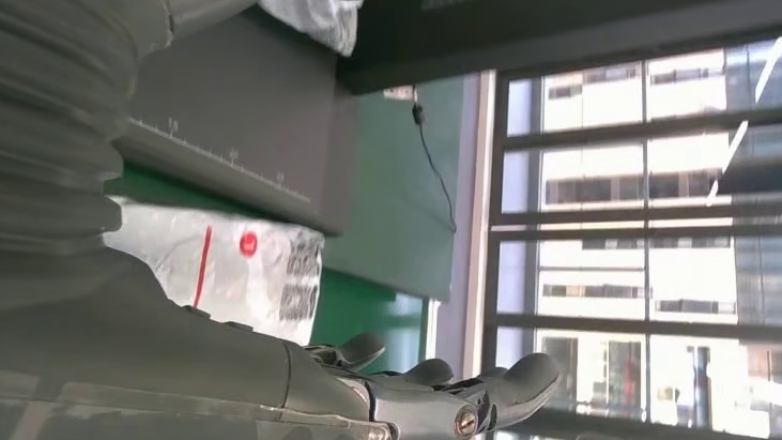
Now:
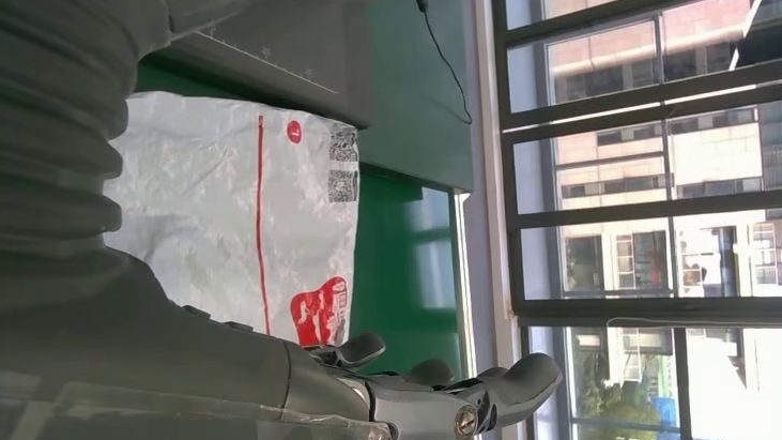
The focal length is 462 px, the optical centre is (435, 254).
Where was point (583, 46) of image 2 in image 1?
[576, 158]
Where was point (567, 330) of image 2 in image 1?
[535, 438]
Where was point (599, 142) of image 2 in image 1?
[583, 247]
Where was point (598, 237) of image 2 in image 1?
[575, 339]
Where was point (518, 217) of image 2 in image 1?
[496, 315]
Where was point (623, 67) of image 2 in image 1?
[611, 182]
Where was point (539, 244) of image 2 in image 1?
[515, 342]
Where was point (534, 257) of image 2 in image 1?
[508, 355]
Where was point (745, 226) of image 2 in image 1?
[718, 348]
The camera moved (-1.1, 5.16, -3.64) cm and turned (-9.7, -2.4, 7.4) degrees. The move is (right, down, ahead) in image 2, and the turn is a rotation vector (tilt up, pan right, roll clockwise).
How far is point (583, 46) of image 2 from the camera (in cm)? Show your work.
Same point in image 1: (576, 158)
Lens distortion: small
Without the rotation = (576, 158) rotated by (9.7, 2.4, -7.4) degrees = (586, 50)
Shift in y = 50 − 46 = 4 px, too small to triangulate
Estimated depth ≈ 324.1 cm
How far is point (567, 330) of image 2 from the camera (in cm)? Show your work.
Same point in image 1: (535, 438)
Lens distortion: small
Without the rotation = (535, 438) rotated by (9.7, 2.4, -7.4) degrees = (567, 339)
Shift in y = 339 − 330 = 9 px, too small to triangulate
Estimated depth ≈ 328.9 cm
